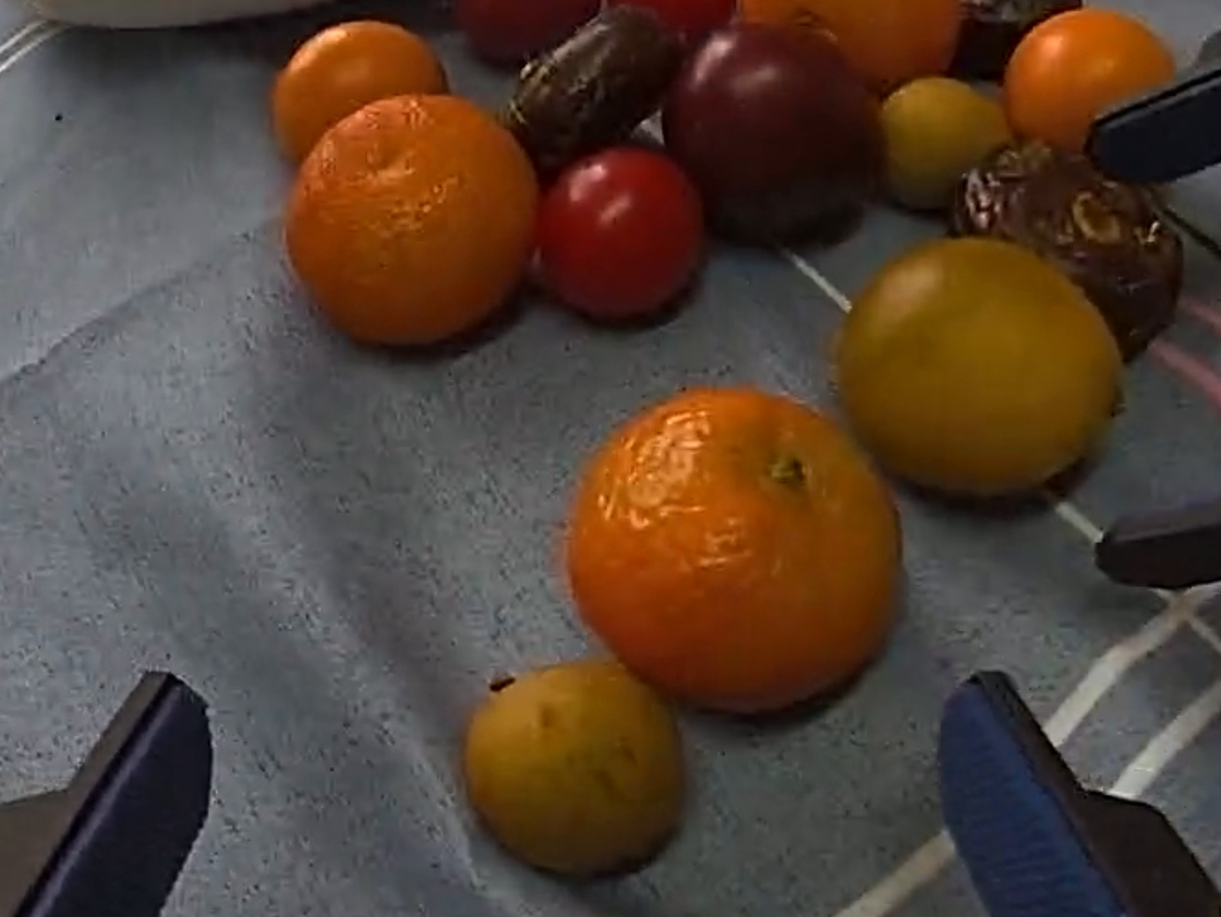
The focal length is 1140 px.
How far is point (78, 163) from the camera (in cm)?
24.5
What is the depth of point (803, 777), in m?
0.14
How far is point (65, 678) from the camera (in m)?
0.16
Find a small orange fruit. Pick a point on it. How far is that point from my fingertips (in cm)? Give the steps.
Where the fingertips would meet: at (568, 694), depth ~ 13.1 cm
Small orange fruit: at (406, 229), depth ~ 17.9 cm
Forward = object depth - fingertip depth = 17.9 - 13.1 = 4.8 cm
Right of the fingertips ~ -2.6 cm
Down from the fingertips ~ -6.2 cm
Total distance = sqrt(forward**2 + right**2 + down**2) = sqrt(4.8**2 + (-2.6)**2 + (-6.2)**2) = 8.3 cm
